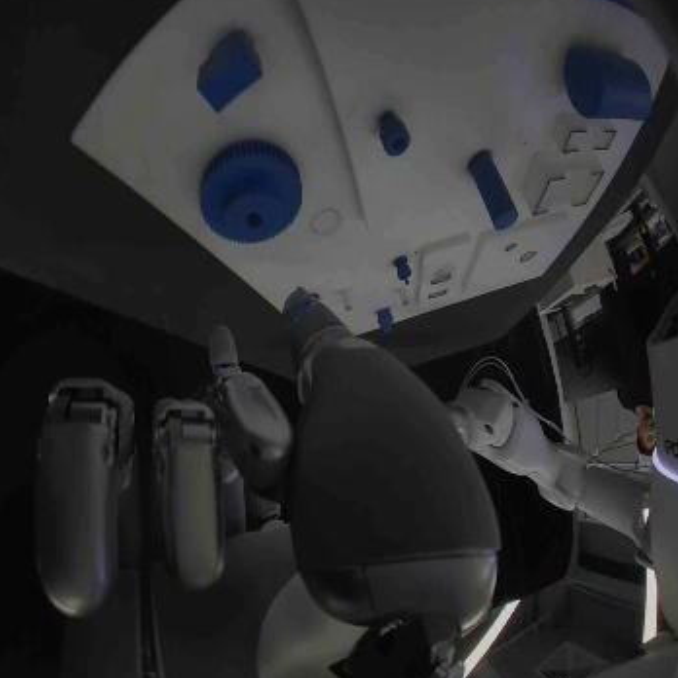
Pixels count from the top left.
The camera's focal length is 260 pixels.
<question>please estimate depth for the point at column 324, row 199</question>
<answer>6.7 inches.</answer>
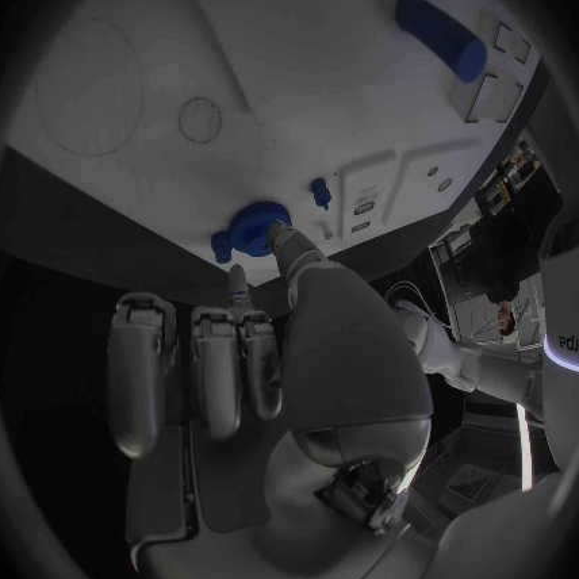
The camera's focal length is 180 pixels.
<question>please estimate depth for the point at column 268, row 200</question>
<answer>5.8 inches.</answer>
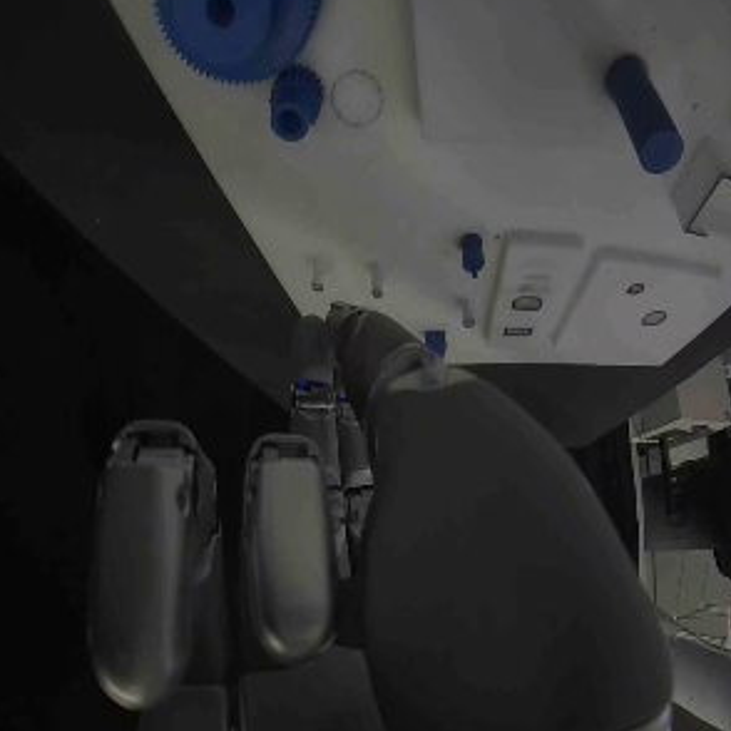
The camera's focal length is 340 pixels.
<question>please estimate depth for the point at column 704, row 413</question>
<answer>34.2 inches.</answer>
